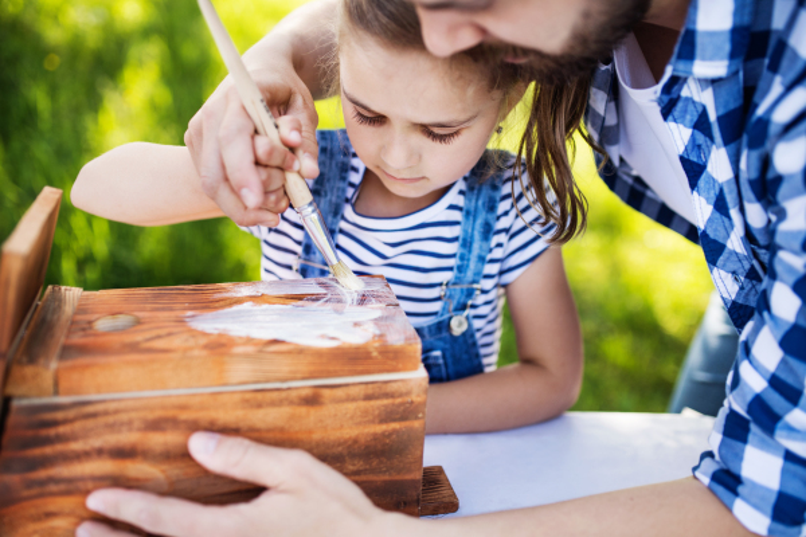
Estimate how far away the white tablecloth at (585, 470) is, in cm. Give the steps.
Edge pixels: (424, 465), (712, 417)
True size ≈ 37.2 cm
Size in pixels = sqrt((712 - 424)^2 + (465 - 417)^2) = 292 px
Focal length ≈ 620 px
Depth = focal length * true size / size in pixels = 620 * 37.2 / 292 = 79.0 cm
